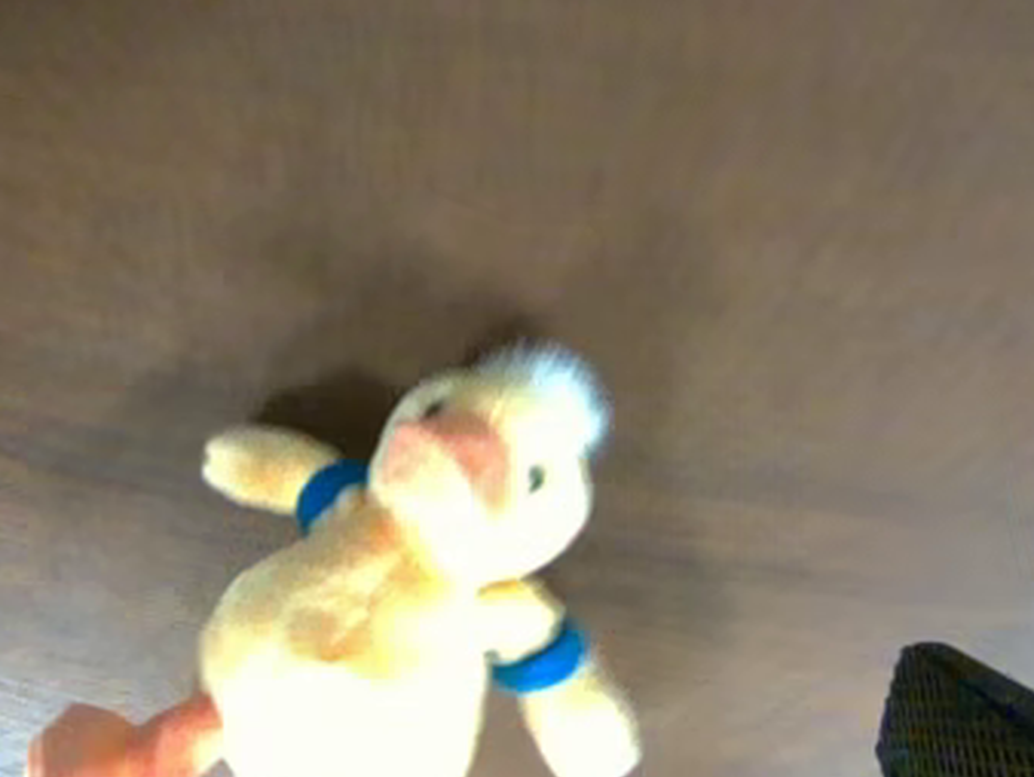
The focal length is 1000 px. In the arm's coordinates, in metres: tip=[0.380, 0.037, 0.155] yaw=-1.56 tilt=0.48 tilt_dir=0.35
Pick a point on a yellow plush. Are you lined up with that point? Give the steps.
Yellow plush: at (368, 625)
Spot straight below the gripper: (516, 505)
Error right in the picture: about -0.029 m
Error up in the picture: about -0.024 m
Picture right, in the arm's axes = (cos(yaw), sin(yaw)) = (cos(-1.56), sin(-1.56)) = (0.011, -1.000)
Picture up, in the arm's axes = (-sin(yaw), cos(yaw)) = (1.000, 0.011)
Move = error right * picture right + error up * picture up = -0.029 * (0.011, -1.000) + (-0.024) * (1.000, 0.011) = (-0.024, 0.029) m
Goal = tip + move = (0.380, 0.037) + (-0.024, 0.029) = (0.356, 0.066) m
Length of the move = sqrt((-0.024)^2 + 0.029^2) = 0.038 m
Lined up (within 0.02 m)? 0.038 >= 0.02, so no
